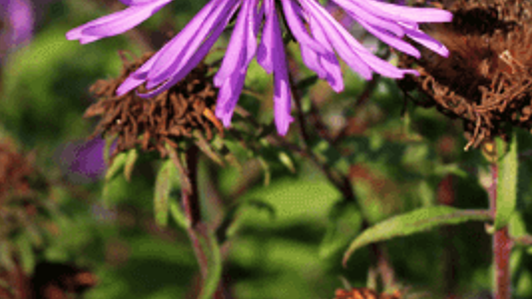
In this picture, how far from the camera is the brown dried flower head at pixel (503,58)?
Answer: 14.3 centimeters
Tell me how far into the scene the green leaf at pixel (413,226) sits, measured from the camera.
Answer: 15.4 centimeters
